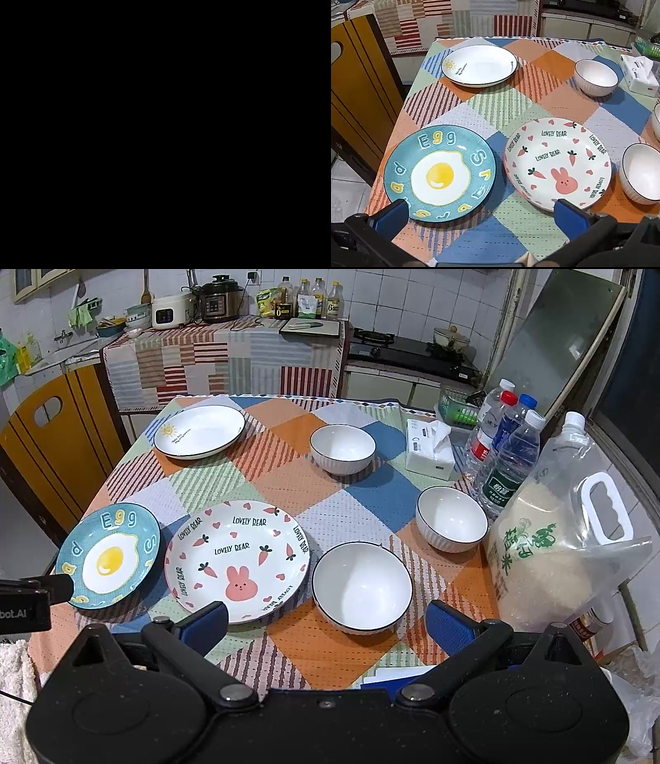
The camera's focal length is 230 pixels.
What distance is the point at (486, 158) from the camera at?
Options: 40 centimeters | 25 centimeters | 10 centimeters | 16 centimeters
40 centimeters
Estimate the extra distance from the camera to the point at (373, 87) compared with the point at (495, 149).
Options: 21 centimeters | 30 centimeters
21 centimeters
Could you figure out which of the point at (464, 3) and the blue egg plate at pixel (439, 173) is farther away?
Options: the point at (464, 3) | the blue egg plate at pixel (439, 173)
the point at (464, 3)
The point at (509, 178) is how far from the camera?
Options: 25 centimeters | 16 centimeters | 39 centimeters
39 centimeters
